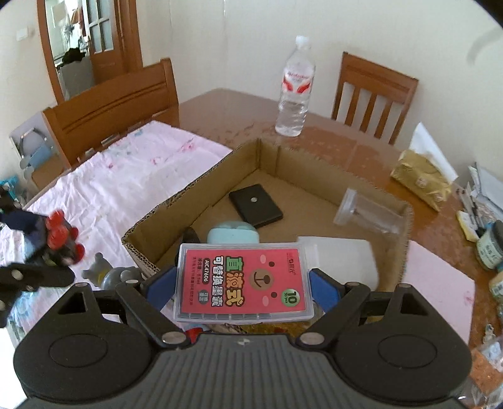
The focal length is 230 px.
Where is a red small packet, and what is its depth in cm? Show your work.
Pixel: (224, 283)
Endpoints: (176, 284), (308, 283)
Size in pixels = √((308 − 176)² + (284 − 283)²) = 132 px
Real size ≈ 7.6 cm
Distance from the camera = focal length × real size / size in pixels = 230 × 7.6 / 132 = 13.2 cm
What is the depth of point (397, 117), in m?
0.876
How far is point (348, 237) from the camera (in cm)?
29.5
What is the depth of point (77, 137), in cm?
44.4
